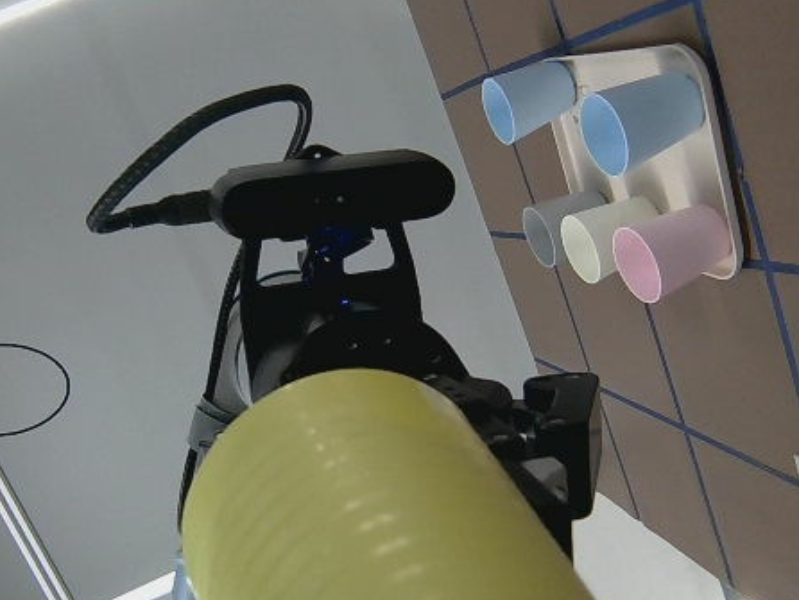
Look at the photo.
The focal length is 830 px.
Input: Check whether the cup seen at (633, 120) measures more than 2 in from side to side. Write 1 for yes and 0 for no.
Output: 1
